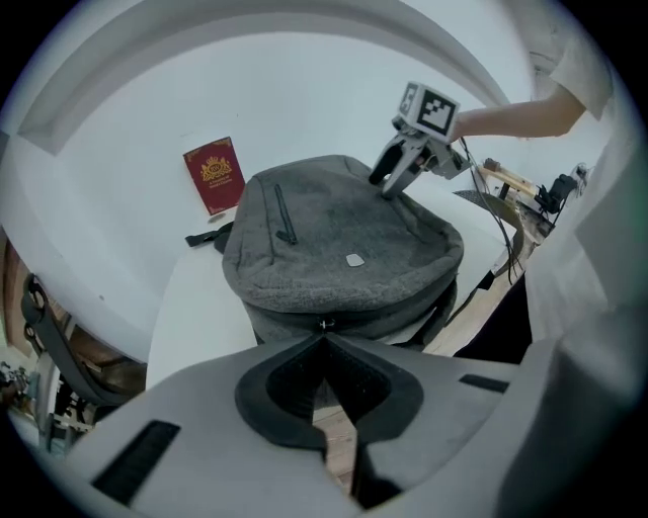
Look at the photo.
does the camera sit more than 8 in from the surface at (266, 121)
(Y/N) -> Y.
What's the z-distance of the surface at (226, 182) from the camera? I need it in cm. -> Around 41.7 cm.
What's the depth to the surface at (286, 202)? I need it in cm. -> Around 25.0 cm.
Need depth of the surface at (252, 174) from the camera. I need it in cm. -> Around 47.2 cm.
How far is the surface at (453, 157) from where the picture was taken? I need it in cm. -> Around 17.3 cm.
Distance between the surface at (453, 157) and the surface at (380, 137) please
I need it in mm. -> Around 553 mm.
